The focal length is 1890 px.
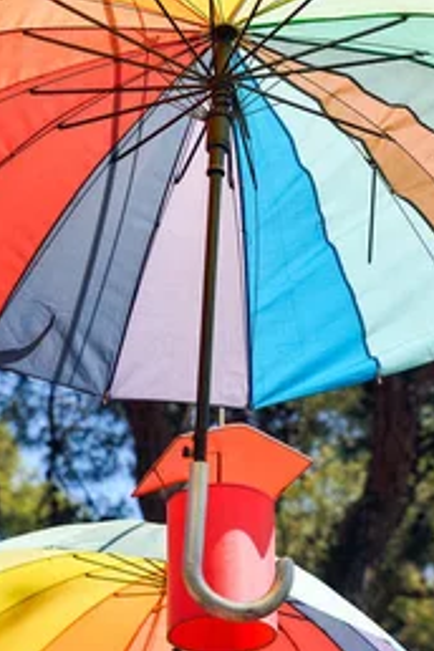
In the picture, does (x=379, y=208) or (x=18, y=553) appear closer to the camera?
(x=379, y=208)

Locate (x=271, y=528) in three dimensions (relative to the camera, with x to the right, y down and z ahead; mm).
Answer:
(75, 281, 2620)

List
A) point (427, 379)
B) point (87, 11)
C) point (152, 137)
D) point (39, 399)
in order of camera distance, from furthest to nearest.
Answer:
point (39, 399) → point (427, 379) → point (152, 137) → point (87, 11)

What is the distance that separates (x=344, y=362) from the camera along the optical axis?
9.81ft

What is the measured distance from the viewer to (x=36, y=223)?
3.11 metres

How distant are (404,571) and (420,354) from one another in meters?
7.91

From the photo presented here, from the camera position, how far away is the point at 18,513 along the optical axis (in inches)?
456

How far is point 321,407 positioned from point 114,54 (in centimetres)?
785

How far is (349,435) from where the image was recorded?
10.7m

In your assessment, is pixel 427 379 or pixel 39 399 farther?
pixel 39 399

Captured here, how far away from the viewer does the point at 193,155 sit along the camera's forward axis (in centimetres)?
318

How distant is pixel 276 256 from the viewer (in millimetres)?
3097

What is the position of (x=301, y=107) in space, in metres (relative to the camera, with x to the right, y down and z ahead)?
(0.13, -0.34, 2.89)

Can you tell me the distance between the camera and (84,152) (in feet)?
10.2

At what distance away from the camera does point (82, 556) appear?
12.5 feet

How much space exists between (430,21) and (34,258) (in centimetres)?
84

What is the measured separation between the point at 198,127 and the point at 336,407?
7.32 m

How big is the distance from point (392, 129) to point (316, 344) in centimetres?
38

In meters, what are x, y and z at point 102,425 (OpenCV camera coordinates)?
(-0.57, 0.49, 9.36)

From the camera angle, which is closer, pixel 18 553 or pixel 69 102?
pixel 69 102

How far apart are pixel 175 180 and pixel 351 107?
39cm

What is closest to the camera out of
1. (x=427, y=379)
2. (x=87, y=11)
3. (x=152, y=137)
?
(x=87, y=11)

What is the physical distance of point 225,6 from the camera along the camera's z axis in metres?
2.44
